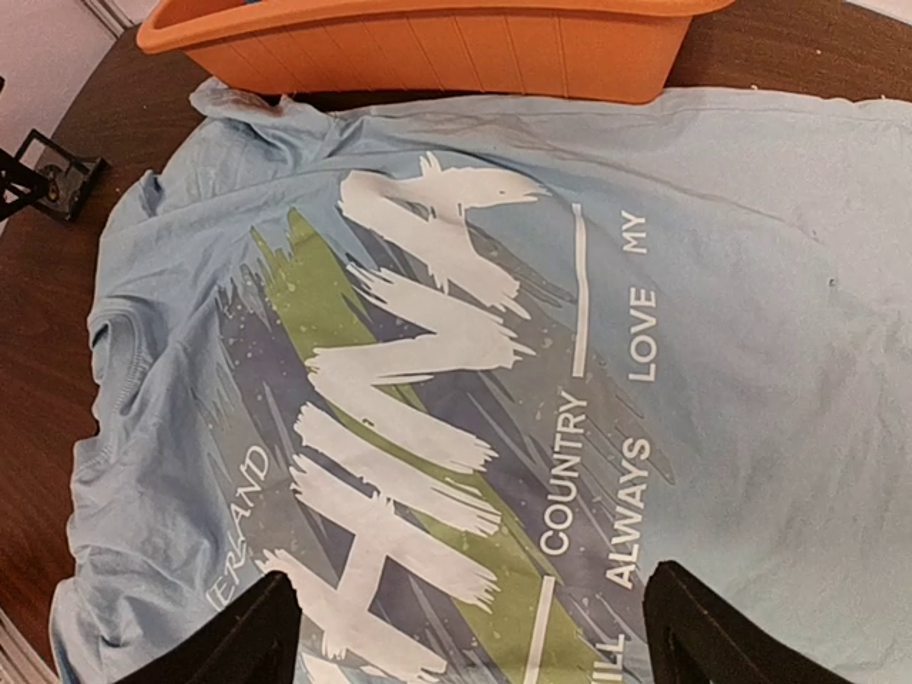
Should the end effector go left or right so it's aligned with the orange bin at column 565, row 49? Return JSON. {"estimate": "right"}
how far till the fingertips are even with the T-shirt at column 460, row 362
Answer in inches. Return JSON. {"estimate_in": 5.6}
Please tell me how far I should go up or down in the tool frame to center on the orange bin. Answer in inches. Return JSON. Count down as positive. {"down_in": -5.4}
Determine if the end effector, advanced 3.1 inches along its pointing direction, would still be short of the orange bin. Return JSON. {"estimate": true}
